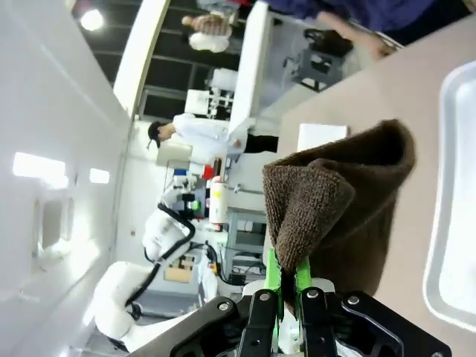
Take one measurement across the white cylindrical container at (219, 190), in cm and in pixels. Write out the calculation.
Actual size ≈ 10.1 cm
Opposite edges: (218, 182), (218, 223)
Size in pixels = 223 - 182 = 41 px
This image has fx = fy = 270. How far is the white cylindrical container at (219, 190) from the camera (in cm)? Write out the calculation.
Distance = focal length * actual size / size in pixels = 270 * 10.1 / 41 = 66.5 cm
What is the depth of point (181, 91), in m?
5.497
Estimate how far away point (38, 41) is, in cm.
155.6
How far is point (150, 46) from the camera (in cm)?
495.3
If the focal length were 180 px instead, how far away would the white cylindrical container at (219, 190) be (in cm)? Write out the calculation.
Distance = focal length * actual size / size in pixels = 180 * 10.1 / 41 = 44.3 cm
